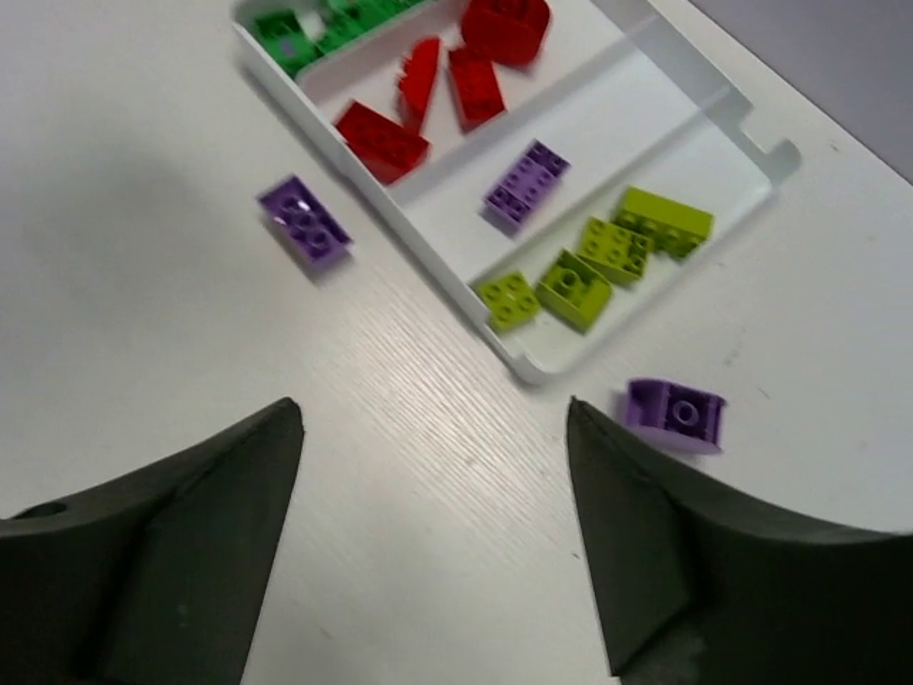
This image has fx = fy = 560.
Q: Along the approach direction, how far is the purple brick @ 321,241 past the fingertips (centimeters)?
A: 20.6 cm along the approach axis.
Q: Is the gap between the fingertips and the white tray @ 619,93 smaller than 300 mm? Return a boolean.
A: false
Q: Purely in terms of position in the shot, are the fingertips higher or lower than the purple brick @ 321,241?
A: The fingertips are lower in the shot.
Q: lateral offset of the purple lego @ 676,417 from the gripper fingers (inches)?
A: 5.4 in right to line up with the purple lego @ 676,417.
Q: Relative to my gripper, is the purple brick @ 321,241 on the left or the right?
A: Going by the photo, left.
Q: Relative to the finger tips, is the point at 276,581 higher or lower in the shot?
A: In the shot, the point at 276,581 appears lower than the finger tips.
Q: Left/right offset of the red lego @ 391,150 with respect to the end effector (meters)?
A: Something like 0.040 m left.
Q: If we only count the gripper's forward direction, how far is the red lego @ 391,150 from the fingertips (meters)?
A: 0.263 m along the approach axis.
